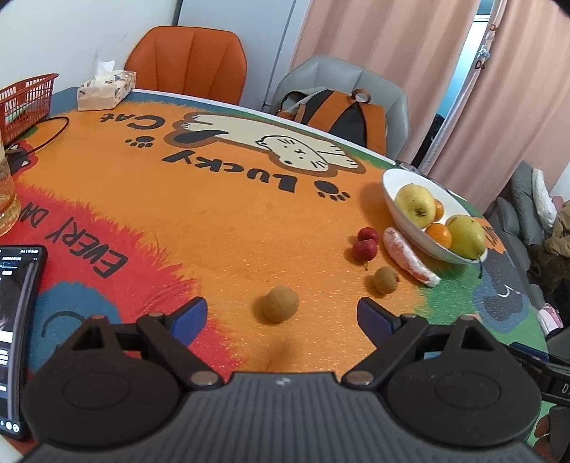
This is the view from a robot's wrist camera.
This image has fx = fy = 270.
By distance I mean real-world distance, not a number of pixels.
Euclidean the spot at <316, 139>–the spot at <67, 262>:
465mm
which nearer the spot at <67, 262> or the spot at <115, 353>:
the spot at <115, 353>
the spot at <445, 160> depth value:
1503mm
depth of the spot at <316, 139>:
498mm
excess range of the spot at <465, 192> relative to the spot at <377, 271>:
1379mm
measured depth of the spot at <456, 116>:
1285mm
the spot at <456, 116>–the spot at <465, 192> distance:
612mm
